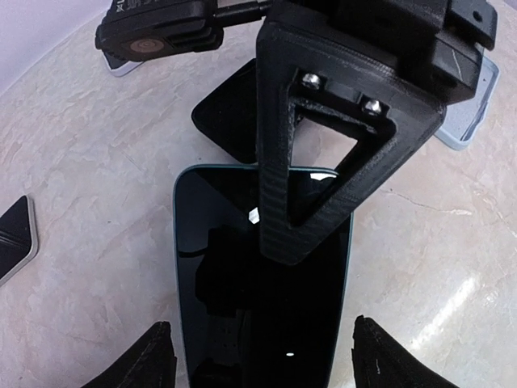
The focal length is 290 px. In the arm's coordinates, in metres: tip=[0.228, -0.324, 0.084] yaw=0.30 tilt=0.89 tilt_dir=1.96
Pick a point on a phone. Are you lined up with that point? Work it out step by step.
Phone: pixel (261, 317)
Going straight down, the gripper lands at: (268, 332)
Offset right in the image ~ -0.003 m
Offset up in the image ~ 0.007 m
Image right, in the arm's axes = (cos(yaw), sin(yaw)) = (cos(0.30), sin(0.30)) = (0.955, 0.296)
Image up, in the arm's axes = (-sin(yaw), cos(yaw)) = (-0.296, 0.955)
Move = offset right * image right + offset up * image up = -0.003 * (0.955, 0.296) + 0.007 * (-0.296, 0.955) = (-0.005, 0.006) m
Target = tip + move = (0.228, -0.324) + (-0.005, 0.006) = (0.223, -0.318) m
Length of the move = sqrt((-0.005)**2 + 0.006**2) = 0.008 m
Lined up (within 0.02 m)? 0.008 < 0.02, so yes
